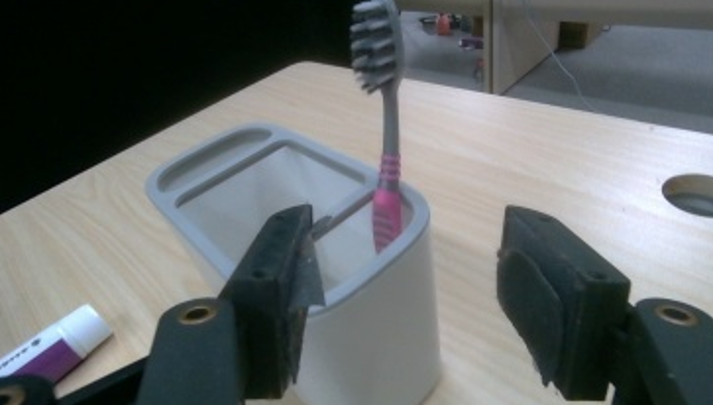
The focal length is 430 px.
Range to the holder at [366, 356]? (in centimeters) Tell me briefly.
16.4 cm, roughly.
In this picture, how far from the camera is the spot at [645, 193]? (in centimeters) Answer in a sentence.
The camera is 30.4 cm from the spot at [645, 193].
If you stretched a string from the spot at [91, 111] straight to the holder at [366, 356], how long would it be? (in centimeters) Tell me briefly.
About 78.3 cm, straight-line.
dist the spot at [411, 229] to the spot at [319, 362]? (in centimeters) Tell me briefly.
Roughly 6.0 cm.
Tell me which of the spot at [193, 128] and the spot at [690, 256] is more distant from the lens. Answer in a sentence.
The spot at [193, 128] is deeper.
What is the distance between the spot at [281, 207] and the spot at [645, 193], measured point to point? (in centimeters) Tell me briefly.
Roughly 26.0 cm.
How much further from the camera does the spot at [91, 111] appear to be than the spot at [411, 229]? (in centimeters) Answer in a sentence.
Depth difference is 59.8 cm.
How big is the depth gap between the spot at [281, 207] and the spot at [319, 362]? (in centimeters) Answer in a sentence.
That's about 9.8 cm.
